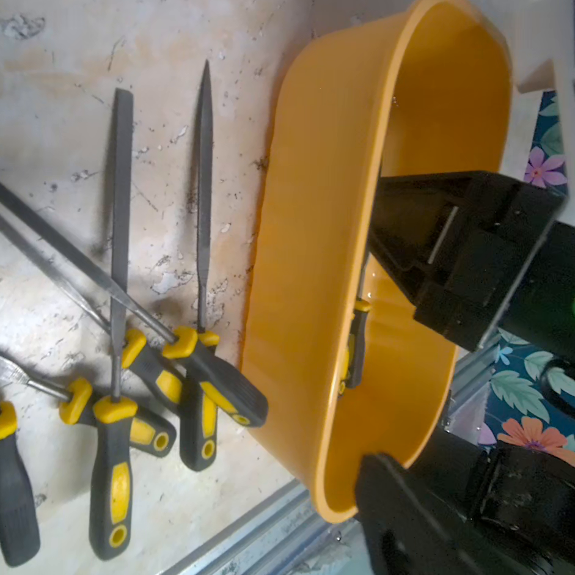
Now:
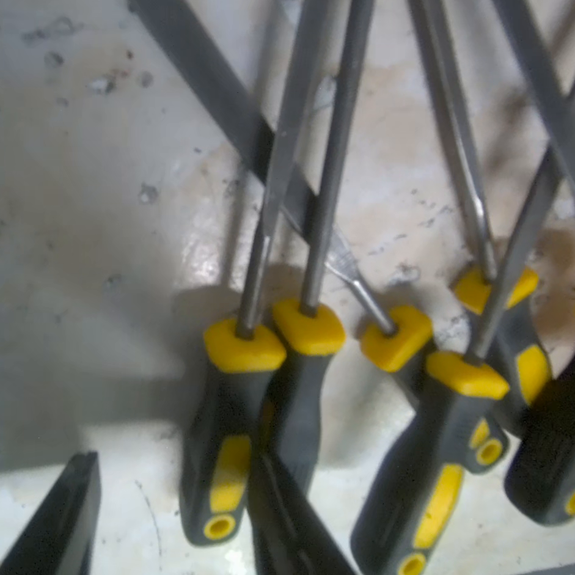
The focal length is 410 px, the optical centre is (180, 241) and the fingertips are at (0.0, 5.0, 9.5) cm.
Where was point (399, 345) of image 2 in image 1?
[72, 406]
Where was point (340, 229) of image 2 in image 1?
[10, 355]
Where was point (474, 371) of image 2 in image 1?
[113, 406]
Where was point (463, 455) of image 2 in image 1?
[127, 455]
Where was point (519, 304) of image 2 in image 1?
[139, 354]
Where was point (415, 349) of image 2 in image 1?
[82, 404]
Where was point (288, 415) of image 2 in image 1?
[0, 482]
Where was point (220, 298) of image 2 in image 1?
out of view
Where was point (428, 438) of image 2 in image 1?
[104, 454]
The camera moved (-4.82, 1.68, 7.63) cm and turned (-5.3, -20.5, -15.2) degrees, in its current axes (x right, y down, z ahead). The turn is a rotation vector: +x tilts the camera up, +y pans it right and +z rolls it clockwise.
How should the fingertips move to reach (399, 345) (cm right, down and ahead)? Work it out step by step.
In image 1: (72, 406)
Lens distortion: small
Corrected for the turn = (72, 406) rotated by (5.3, 20.5, 15.2) degrees = (189, 345)
Parallax in x = 189 - 399 = -210 px
Pixels from centre = 189 - 180 = 9 px
Depth = (focal length · move right - pixels from centre · move ahead) / parallax = (410 · (-4.82) - 9 · 7.63) / (-210) = (-1976.2 - 68.67) / (-210) = -2044.87 / (-210) = 9.7 cm
Right of the camera ≈ 5.2 cm
Down from the camera ≈ 2.3 cm
From the fingertips = (right, down, depth) - fingertips = (5.2, 2.3, 9.7) - (0.0, 5.0, 9.5) = (5.2, -2.7, 0.2) cm
Is that point where the fingertips would close? no
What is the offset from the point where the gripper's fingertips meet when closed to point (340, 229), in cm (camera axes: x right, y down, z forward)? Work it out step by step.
In image 1: (10, 355)
Lens distortion: small
Corrected for the turn = (10, 355) rotated by (5.3, 20.5, 15.2) degrees = (149, 282)
Parallax in x = 149 - 340 = -191 px
Pixels from centre = 149 - 180 = -31 px
Depth = (focal length · move right - pixels from centre · move ahead) / parallax = (410 · (-4.82) - (-31) · 7.63) / (-191) = (-1976.2 - (-236.53)) / (-191) = -1739.67 / (-191) = 9.1 cm
Right of the camera = (x - centre x) · depth / focal length = (340 - 180) · 9.1 / 410 = 3.6 cm
Down from the camera = (y - centre y) · depth / focal length = (229 - 241) · 9.1 / 410 = -0.3 cm
From the fingertips = (right, down, depth) - fingertips = (3.6, -0.3, 9.1) - (0.0, 5.0, 9.5) = (3.6, -5.3, -0.4) cm
Is that point where the fingertips would close? no
